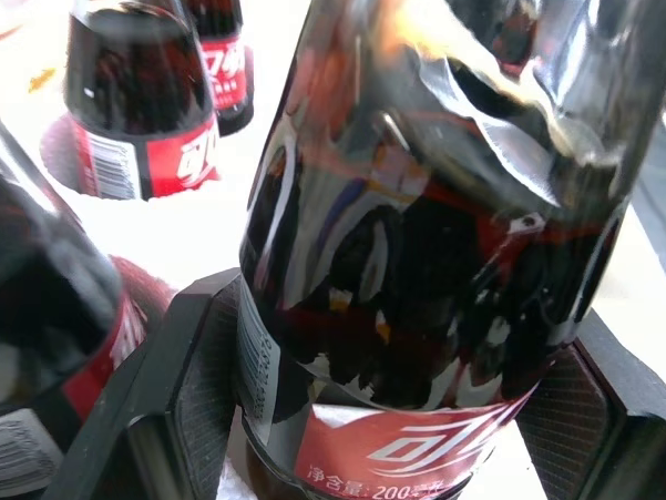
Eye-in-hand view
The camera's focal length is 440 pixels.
I want to know how far the spot at pixel (465, 461) is from the camera.
Answer: 70 mm
Please give distance of the spot at pixel (590, 358) from the spot at pixel (553, 358).
Answer: 6 mm
Of the spot at pixel (590, 358) and the spot at pixel (149, 104), which lies nearer to the camera?
Answer: The spot at pixel (590, 358)
Guess how far the spot at pixel (103, 119) is from the lens.
Answer: 141 mm
Kindly provide the distance between the spot at pixel (149, 104) and the spot at pixel (103, 119).
Answer: 16 mm
Give an estimate of the distance between the spot at pixel (103, 314) and the spot at pixel (465, 461).
Answer: 69 mm
How far is the spot at pixel (553, 358) from where the picture was taken?
Answer: 64 mm
